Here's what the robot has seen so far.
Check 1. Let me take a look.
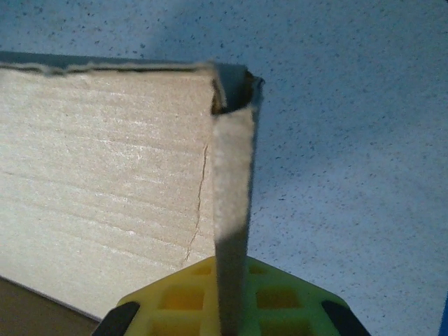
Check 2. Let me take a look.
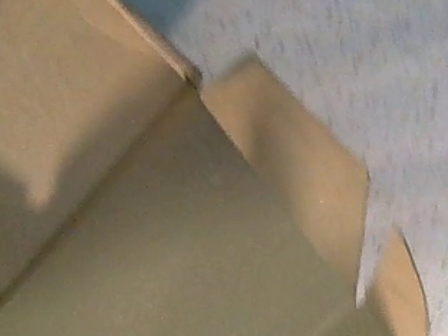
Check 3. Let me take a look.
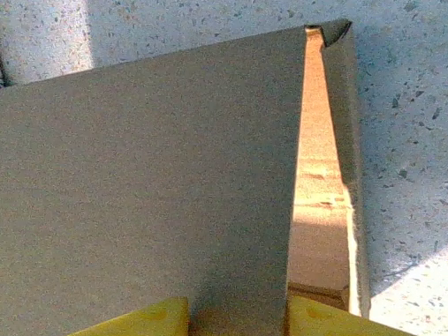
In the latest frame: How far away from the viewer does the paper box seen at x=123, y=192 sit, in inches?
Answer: about 4.6 inches
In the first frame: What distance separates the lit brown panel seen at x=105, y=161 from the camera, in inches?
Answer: about 6.7 inches
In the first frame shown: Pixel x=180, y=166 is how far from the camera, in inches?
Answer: about 6.7 inches
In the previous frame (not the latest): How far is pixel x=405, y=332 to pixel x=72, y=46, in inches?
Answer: about 9.8 inches
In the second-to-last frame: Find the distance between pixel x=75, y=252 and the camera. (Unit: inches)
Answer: about 12.7 inches
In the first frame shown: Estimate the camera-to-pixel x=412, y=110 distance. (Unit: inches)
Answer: about 14.5 inches
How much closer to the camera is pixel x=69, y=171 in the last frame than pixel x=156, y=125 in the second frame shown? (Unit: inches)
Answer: 8.0 inches
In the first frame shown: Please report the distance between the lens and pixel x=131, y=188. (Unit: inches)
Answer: about 6.8 inches
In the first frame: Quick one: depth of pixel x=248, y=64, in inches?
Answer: about 11.3 inches
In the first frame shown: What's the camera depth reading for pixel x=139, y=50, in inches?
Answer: about 9.8 inches
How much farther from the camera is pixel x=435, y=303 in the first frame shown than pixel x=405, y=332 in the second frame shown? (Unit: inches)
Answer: 9.0 inches
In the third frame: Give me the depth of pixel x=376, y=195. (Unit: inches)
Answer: about 6.4 inches
